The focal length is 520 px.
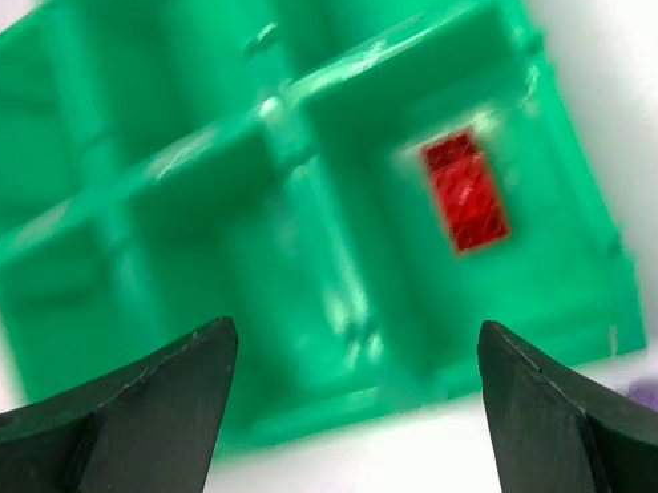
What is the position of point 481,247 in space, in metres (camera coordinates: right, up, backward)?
(0.082, -0.001, -0.274)

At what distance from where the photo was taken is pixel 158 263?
0.311 meters

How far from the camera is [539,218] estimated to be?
0.919 feet

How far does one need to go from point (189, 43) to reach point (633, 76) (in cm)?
28.9

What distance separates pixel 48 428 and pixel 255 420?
10.29 inches

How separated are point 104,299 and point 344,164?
238 mm

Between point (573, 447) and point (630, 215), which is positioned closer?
point (573, 447)

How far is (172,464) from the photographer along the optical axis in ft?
0.354

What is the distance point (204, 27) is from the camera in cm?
37.7

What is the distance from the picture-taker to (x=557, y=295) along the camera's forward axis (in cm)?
27.7

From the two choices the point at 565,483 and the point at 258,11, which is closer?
the point at 565,483

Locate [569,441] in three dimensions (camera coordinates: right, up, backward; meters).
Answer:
(0.037, -0.030, -0.076)

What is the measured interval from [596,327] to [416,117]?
0.153 metres

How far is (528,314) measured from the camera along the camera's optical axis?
284 mm

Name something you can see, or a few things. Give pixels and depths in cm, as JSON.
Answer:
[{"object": "tray", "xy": [178, 217], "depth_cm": 33.2}]

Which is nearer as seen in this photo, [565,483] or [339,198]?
[565,483]

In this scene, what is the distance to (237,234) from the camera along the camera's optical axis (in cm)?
36.2

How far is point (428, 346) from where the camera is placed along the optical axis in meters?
0.296
